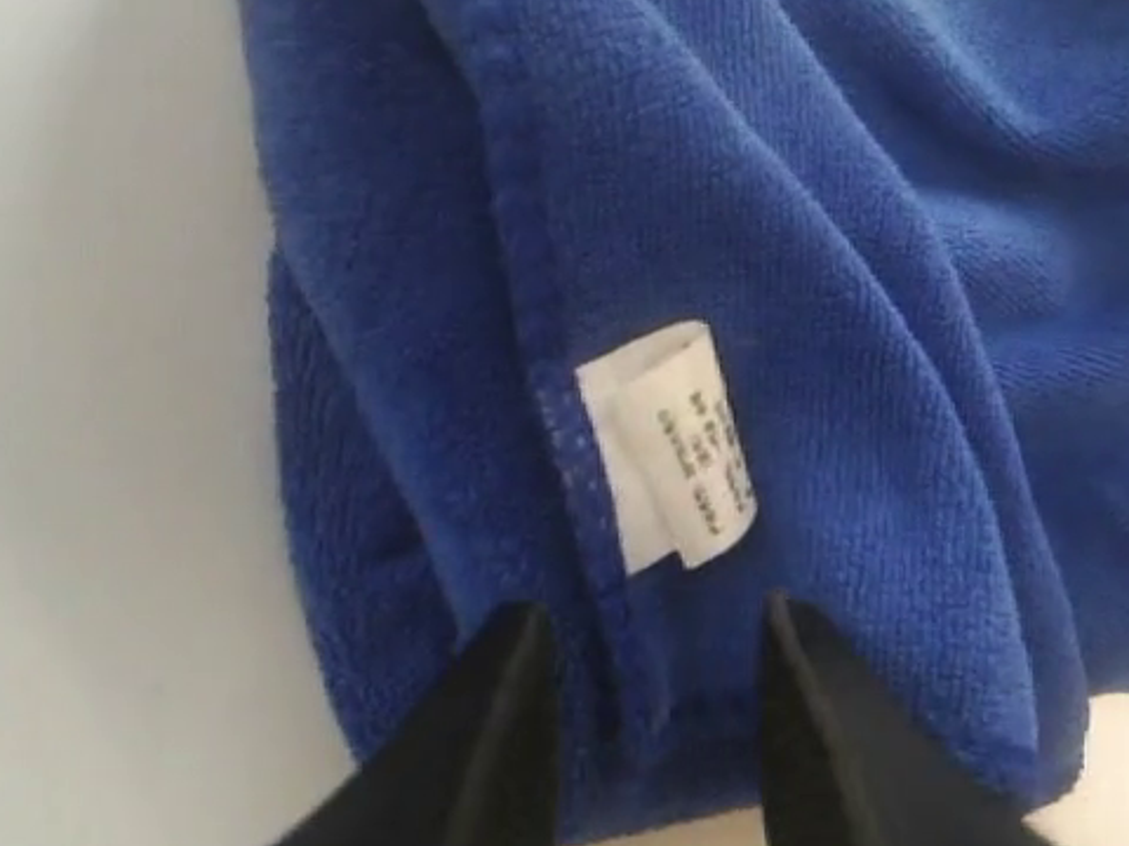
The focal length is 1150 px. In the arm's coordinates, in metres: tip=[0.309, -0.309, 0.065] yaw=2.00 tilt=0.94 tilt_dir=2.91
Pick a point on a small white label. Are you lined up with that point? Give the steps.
Small white label: pixel (680, 442)
Spot straight below the gripper: (567, 693)
Error right in the picture: about 0.006 m
Error up in the picture: about 0.027 m
Picture right, in the arm's axes = (cos(yaw), sin(yaw)) = (cos(2.00), sin(2.00)) = (-0.416, 0.909)
Picture up, in the arm's axes = (-sin(yaw), cos(yaw)) = (-0.909, -0.416)
Move = error right * picture right + error up * picture up = 0.006 * (-0.416, 0.909) + 0.027 * (-0.909, -0.416) = (-0.027, -0.006) m
Goal = tip + move = (0.309, -0.309) + (-0.027, -0.006) = (0.282, -0.315) m
Distance to move = sqrt((-0.027)^2 + (-0.006)^2) = 0.028 m
Lined up (within 0.02 m)? 0.028 >= 0.02, so no
